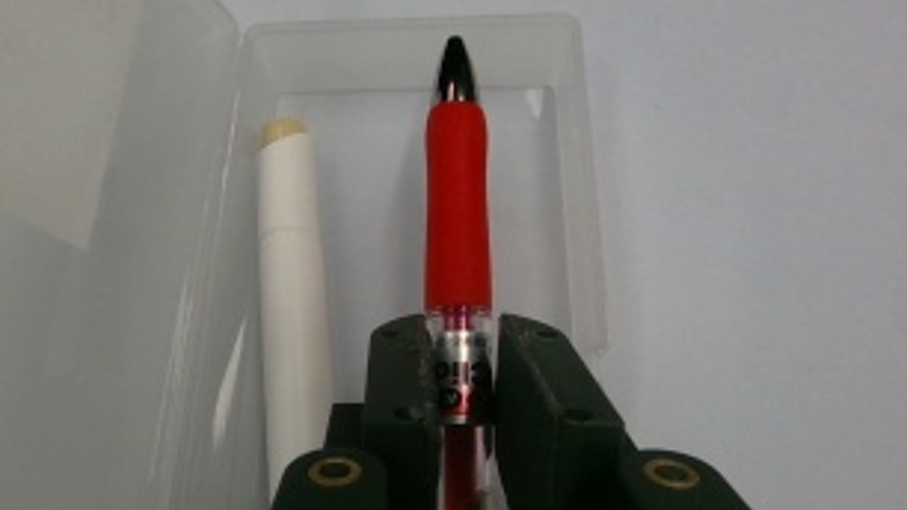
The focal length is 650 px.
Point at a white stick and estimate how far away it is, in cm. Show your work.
Position in the image: (291, 295)
Opposite edges: (263, 308), (328, 306)
Apparent span = sqrt((328 - 263)^2 + (308 - 306)^2) = 65 px
Physical span ≈ 1.3 cm
Distance from the camera = focal length * physical span / apparent span = 650 * 1.3 / 65 = 13.0 cm
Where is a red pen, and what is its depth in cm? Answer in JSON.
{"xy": [457, 194], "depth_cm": 9.9}
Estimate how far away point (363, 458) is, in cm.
7.1
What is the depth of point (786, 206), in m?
0.137
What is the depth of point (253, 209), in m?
0.147
